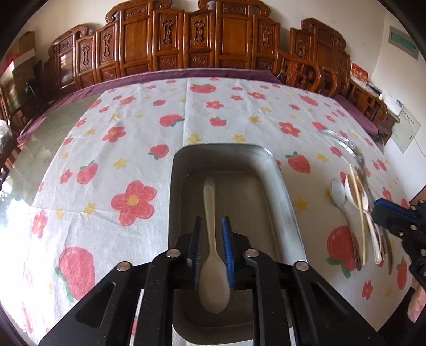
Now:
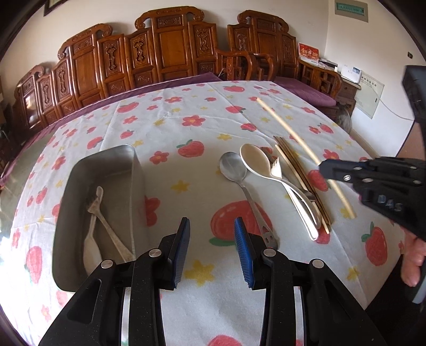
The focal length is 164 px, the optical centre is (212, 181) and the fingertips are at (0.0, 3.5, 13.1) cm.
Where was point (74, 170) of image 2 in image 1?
[176, 158]
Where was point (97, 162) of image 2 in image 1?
[208, 154]
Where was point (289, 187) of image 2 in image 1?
[370, 219]
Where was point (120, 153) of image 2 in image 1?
[245, 152]
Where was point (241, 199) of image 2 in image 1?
[344, 224]
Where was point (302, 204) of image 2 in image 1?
[376, 235]
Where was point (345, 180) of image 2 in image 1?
[411, 229]
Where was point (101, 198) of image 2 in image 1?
[214, 202]
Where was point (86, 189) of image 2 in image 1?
[179, 184]
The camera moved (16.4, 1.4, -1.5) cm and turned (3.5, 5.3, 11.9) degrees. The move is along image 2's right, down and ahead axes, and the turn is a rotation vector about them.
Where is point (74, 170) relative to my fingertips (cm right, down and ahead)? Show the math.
Same point in image 1: (176, 158)
Lens distortion: too large to triangulate
Depth by eye ≈ 19.6 cm
Right of the camera ≈ -22.6 cm
Down from the camera ≈ -1.8 cm
From the fingertips = (right, down, depth) - fingertips = (-22.6, -1.8, 19.6) - (0.0, 3.5, 13.1) = (-22.6, -5.3, 6.5) cm
Would the fingertips close on that exact spot? no
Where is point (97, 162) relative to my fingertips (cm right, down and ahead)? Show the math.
Same point in image 1: (208, 154)
Lens distortion: too large to triangulate
Depth by eye ≈ 22.6 cm
Right of the camera ≈ -19.5 cm
Down from the camera ≈ -3.2 cm
From the fingertips = (right, down, depth) - fingertips = (-19.5, -3.2, 22.6) - (0.0, 3.5, 13.1) = (-19.5, -6.7, 9.5) cm
Would the fingertips close on that exact spot? no
